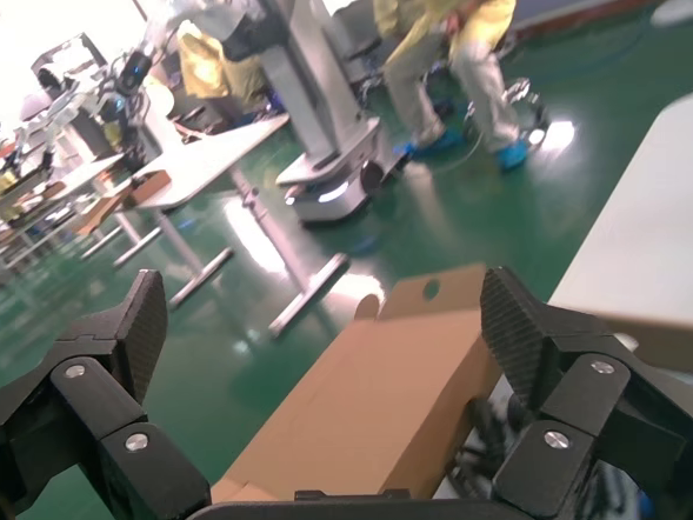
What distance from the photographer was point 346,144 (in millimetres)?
2676

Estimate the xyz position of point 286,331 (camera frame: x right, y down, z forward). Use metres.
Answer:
(-0.259, 0.304, 2.174)

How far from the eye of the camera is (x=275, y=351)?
209.5 cm

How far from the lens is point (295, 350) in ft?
6.678

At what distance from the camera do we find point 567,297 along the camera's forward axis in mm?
495

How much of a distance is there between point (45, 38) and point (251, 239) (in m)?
5.463

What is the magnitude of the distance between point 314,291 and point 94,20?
653.2cm

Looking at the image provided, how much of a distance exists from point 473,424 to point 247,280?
245.8cm

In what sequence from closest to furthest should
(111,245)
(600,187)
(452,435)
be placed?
(452,435), (600,187), (111,245)

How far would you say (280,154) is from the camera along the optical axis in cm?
441.3

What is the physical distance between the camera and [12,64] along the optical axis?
20.543 feet

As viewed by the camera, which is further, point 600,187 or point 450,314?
point 600,187

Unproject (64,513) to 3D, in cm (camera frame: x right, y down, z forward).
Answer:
(-112.2, 101.2, 191.1)

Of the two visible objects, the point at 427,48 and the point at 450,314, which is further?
the point at 427,48

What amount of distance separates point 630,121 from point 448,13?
2.823 ft

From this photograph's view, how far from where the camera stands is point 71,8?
652.1cm

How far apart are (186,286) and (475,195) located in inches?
66.23

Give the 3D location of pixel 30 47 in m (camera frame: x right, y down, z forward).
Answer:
(-4.200, -2.834, 6.342)

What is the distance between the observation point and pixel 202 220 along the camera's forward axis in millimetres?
4180

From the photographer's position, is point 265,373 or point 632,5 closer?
point 265,373

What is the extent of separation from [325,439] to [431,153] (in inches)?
101.93

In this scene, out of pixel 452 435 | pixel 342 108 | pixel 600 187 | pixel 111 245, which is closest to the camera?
pixel 452 435

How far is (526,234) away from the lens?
1.909 meters
